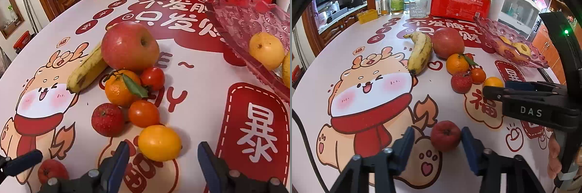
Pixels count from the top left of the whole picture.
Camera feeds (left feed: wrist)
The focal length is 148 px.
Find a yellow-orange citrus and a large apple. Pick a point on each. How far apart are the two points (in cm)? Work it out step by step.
Yellow-orange citrus: at (160, 143), depth: about 11.5 cm
Large apple: at (130, 46), depth: about 14.2 cm
Gap in the image plane: about 9.6 cm
Depth gap = 14.2 - 11.5 = 2.7 cm
Total distance = sqrt(gap in the image plane^2 + depth gap^2) = sqrt(9.6^2 + 2.7^2) = 10.0 cm
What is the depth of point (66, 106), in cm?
17.1
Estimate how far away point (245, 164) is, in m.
0.123
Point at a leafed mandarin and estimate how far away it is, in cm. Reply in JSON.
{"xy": [122, 87], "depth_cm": 14.0}
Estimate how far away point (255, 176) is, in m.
0.115
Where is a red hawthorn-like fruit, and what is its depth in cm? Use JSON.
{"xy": [107, 120], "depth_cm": 12.9}
